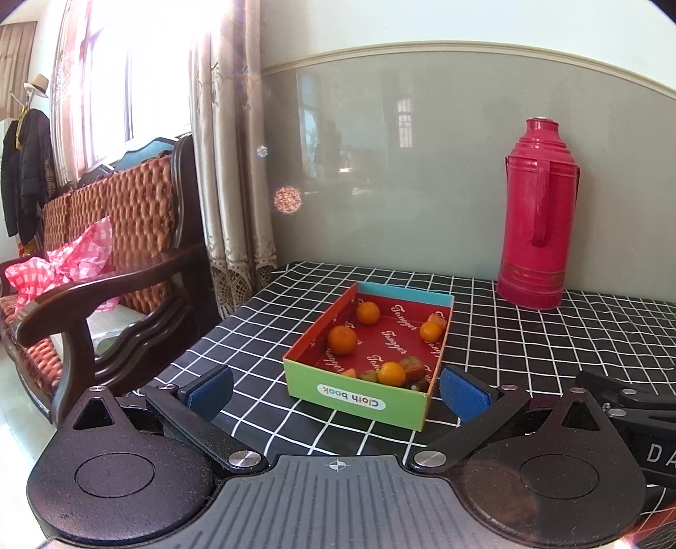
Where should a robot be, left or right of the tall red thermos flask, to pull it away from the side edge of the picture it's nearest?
Left
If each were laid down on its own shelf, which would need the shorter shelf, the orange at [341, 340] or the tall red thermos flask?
The orange
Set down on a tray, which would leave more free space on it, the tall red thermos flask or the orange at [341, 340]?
The orange
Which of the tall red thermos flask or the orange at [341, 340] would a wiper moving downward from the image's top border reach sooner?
The tall red thermos flask
